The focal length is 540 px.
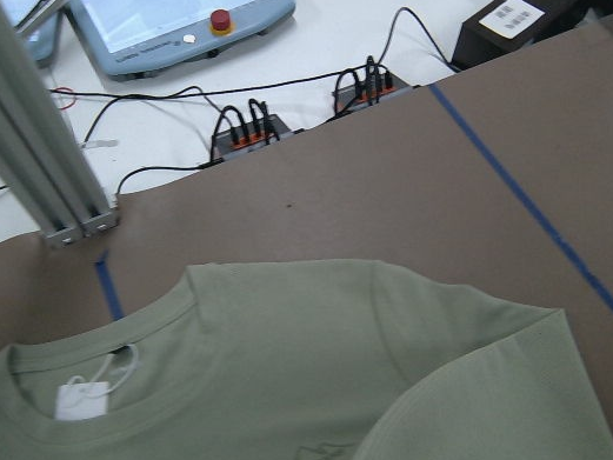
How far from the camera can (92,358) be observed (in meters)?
0.453

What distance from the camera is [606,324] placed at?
1.559 feet

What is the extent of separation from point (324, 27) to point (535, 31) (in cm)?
29.6

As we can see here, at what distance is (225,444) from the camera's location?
419mm

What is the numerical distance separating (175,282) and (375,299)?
18.1 cm

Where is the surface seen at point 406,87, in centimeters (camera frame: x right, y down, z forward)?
(13.1, -18.6, 71.7)

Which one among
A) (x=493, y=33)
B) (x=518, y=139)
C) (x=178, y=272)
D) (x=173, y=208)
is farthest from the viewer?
(x=493, y=33)

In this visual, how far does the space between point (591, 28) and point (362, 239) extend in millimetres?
419

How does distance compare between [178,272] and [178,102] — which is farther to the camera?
[178,102]

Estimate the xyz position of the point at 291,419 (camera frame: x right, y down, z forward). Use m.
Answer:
(-0.012, 0.150, 0.430)

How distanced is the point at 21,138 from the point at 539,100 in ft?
1.706

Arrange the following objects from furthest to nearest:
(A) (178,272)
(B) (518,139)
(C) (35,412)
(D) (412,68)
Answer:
(D) (412,68) → (B) (518,139) → (A) (178,272) → (C) (35,412)

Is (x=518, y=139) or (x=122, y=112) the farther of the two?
(x=122, y=112)

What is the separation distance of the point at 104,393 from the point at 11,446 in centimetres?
7.7

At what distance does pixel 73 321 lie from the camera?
0.470 metres

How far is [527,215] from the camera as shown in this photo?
0.532m

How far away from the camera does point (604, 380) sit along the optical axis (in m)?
0.450

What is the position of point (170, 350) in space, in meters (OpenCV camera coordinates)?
(-0.116, 0.102, 0.458)

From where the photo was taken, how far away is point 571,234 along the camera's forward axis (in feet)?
1.711

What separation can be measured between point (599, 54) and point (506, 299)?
356mm

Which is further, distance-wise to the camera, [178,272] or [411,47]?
[411,47]

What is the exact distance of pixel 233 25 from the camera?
0.779 metres

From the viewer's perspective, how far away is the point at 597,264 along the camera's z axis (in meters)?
0.505
